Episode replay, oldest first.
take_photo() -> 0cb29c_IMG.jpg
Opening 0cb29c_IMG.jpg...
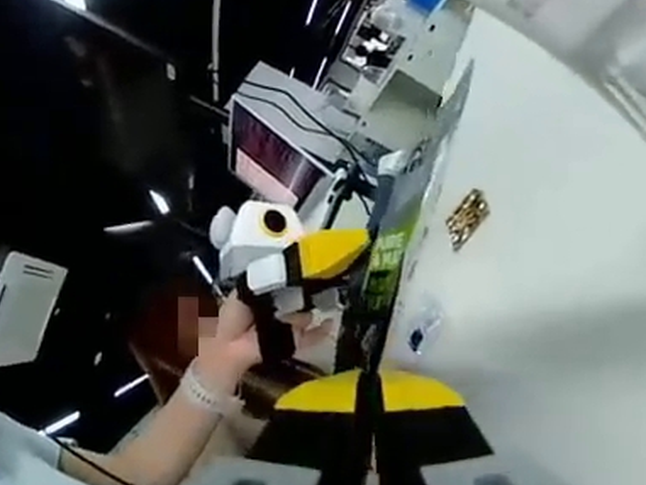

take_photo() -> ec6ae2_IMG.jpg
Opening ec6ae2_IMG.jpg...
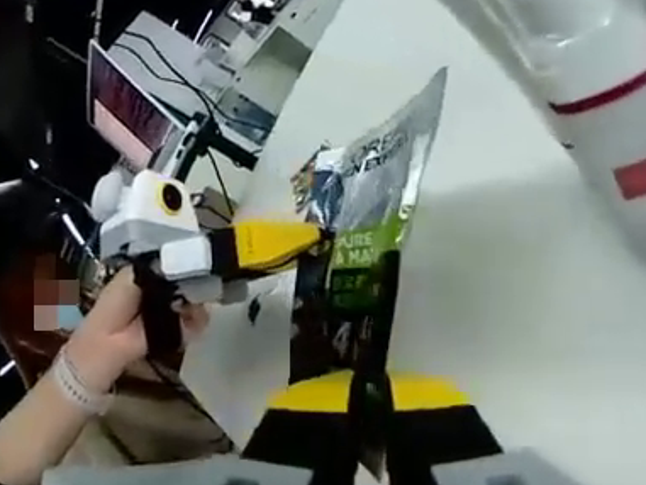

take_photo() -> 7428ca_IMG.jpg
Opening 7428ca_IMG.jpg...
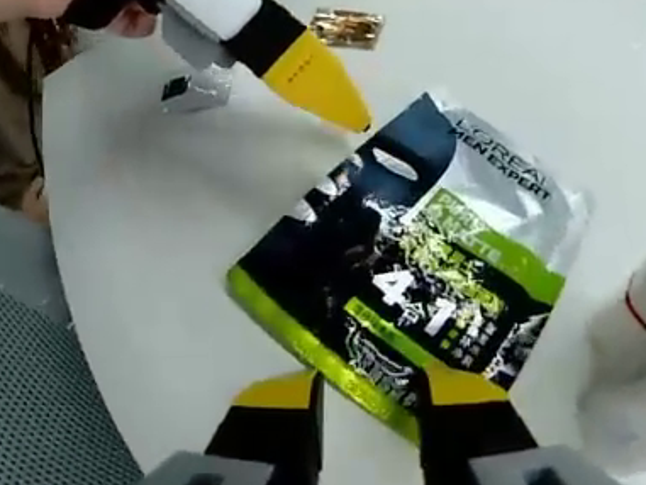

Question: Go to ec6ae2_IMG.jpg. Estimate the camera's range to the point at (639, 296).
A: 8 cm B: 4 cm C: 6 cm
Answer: A

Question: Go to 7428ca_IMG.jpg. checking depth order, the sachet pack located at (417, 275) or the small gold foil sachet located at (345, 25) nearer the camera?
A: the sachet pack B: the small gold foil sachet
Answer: A

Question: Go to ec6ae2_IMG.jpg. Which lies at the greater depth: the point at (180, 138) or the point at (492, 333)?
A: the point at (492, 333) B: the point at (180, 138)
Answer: B

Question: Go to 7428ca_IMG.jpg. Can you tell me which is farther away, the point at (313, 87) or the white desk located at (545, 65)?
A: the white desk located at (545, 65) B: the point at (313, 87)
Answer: A

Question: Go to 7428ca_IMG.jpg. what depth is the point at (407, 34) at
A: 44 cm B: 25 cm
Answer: B

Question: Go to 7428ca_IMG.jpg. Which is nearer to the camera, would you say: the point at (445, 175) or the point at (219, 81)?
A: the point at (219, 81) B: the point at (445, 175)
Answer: B

